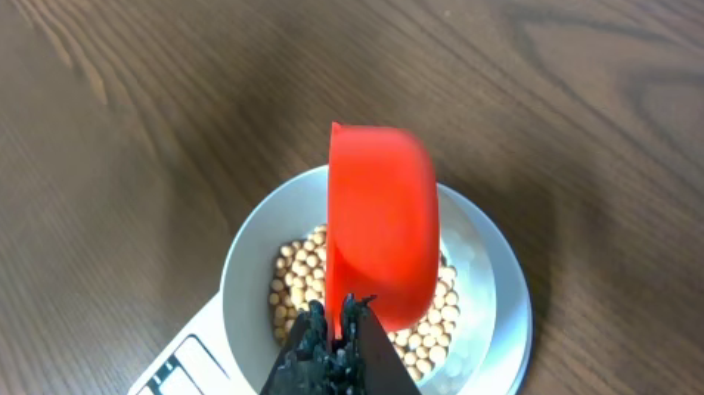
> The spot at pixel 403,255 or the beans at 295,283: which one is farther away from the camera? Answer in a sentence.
Comparing how far the spot at pixel 403,255 and the beans at 295,283 are from the camera, the farther is the beans at 295,283.
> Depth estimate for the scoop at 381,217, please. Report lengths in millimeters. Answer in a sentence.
The camera sees the scoop at 381,217 at a depth of 125 millimeters.
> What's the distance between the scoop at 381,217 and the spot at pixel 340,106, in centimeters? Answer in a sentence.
Taking depth into account, the scoop at 381,217 and the spot at pixel 340,106 are 22.8 centimeters apart.
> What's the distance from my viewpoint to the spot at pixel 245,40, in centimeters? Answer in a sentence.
From the lens, the spot at pixel 245,40 is about 37.7 centimeters away.
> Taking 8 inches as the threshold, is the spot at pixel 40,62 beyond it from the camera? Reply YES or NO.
YES
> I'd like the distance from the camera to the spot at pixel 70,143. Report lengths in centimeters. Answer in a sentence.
The z-distance from the camera to the spot at pixel 70,143 is 36.9 centimeters.
